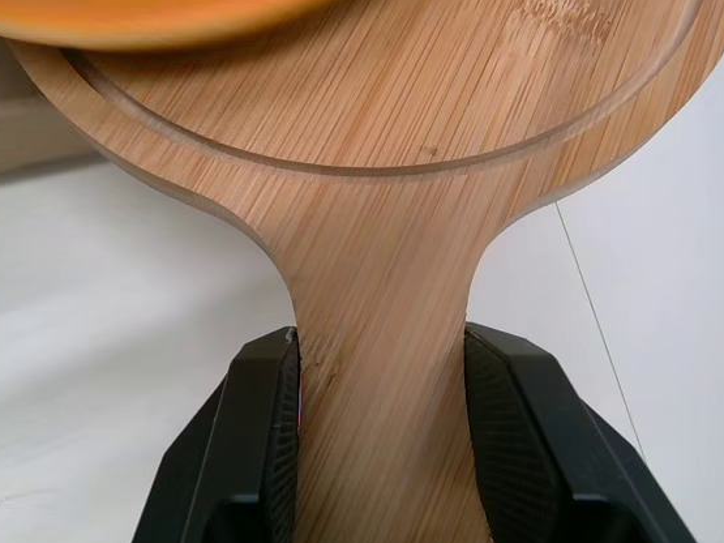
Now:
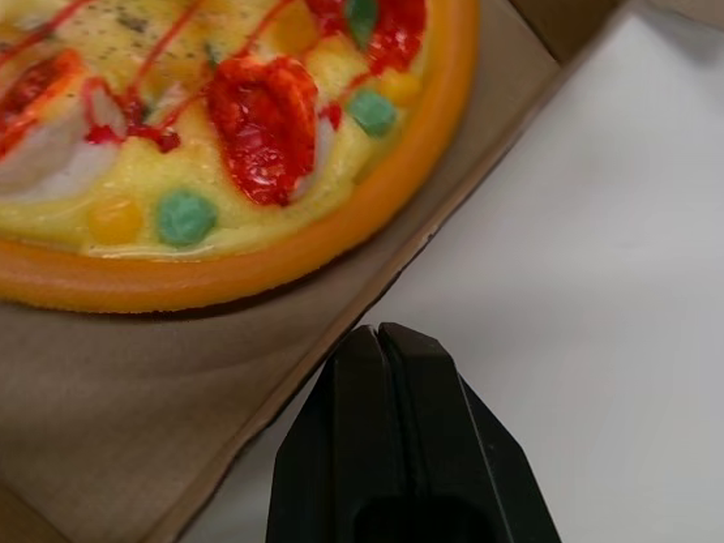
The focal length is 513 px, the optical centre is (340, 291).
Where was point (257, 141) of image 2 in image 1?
out of view
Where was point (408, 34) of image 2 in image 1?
out of view
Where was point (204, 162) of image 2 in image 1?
out of view
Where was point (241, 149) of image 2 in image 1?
out of view
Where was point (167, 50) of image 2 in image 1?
out of view
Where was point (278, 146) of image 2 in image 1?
out of view
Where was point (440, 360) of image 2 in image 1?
on the gripper
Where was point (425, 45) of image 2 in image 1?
out of view
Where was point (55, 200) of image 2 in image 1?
out of view
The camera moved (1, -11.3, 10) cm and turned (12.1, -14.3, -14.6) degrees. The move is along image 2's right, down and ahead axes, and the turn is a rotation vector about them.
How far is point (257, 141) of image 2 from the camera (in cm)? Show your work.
Same point in image 1: out of view, so can't triangulate
Depth ≈ 11.0 cm
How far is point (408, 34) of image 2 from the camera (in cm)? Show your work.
Same point in image 1: out of view, so can't triangulate
Depth ≈ 12.3 cm
